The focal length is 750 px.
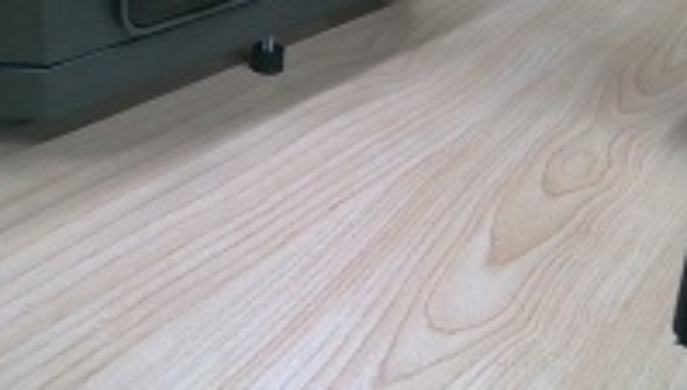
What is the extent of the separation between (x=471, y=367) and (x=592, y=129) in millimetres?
176

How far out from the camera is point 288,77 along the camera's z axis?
34.9 cm

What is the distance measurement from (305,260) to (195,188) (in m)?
0.051

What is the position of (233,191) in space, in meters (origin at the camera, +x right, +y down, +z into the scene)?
(-0.041, -0.001, 0.270)

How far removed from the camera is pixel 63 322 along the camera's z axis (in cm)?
20.5

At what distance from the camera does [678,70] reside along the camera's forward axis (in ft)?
1.441

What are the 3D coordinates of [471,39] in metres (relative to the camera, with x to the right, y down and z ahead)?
(0.070, -0.087, 0.426)

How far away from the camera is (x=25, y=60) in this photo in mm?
240

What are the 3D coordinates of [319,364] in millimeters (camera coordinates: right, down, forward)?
(-8, 47, 212)

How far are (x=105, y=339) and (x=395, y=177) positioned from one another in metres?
0.135

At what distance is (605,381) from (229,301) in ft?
0.364

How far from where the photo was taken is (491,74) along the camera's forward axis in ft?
1.282

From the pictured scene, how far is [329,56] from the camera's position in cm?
37.5

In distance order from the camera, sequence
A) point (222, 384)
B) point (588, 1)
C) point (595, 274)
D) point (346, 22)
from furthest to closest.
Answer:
point (588, 1) → point (346, 22) → point (595, 274) → point (222, 384)

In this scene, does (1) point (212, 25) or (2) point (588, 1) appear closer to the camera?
(1) point (212, 25)

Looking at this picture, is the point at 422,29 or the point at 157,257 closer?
the point at 157,257

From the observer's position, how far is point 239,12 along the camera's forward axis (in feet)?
1.031

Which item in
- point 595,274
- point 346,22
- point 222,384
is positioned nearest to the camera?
point 222,384

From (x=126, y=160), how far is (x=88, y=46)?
4.5 cm

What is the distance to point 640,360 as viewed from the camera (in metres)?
0.239

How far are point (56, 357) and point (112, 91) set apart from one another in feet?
0.376

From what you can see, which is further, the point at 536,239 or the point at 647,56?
the point at 647,56

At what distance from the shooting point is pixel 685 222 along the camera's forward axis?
308 mm
